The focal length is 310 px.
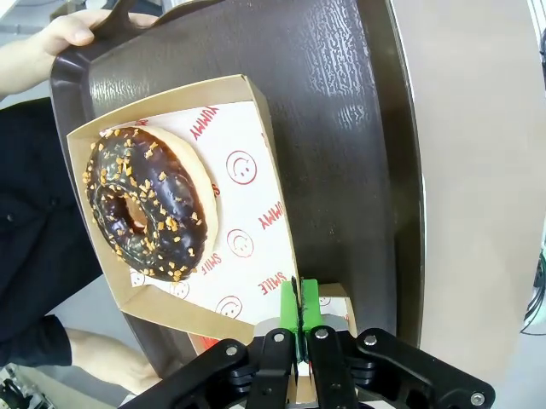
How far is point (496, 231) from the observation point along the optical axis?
412mm

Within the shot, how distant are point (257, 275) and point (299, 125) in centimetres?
11.0

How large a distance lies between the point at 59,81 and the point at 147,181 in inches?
7.87

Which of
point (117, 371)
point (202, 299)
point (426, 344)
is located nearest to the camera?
point (202, 299)

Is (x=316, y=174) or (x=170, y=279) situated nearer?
(x=170, y=279)

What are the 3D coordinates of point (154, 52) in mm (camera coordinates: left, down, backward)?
(96, -127, -218)

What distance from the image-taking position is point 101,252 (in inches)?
7.15

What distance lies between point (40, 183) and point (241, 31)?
1.507ft

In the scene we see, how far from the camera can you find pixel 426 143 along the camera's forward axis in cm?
40.0

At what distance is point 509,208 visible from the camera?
0.40m

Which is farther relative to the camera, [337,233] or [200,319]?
[337,233]

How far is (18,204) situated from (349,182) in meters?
0.51

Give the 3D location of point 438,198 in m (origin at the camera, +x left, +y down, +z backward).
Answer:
(-0.249, -0.014, -0.421)

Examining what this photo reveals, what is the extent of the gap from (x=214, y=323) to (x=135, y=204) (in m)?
0.09

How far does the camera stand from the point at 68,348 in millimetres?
422

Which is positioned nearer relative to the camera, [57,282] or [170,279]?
[170,279]

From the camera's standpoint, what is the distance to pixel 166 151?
139mm

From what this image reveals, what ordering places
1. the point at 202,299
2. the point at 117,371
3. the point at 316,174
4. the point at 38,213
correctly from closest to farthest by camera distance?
the point at 202,299, the point at 316,174, the point at 117,371, the point at 38,213

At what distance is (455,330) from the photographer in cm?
48.4

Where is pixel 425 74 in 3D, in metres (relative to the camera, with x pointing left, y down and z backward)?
(-0.214, -0.188, -0.369)

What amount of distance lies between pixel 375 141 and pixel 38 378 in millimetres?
5455

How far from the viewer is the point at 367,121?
200 mm

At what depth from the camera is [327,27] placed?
0.19m
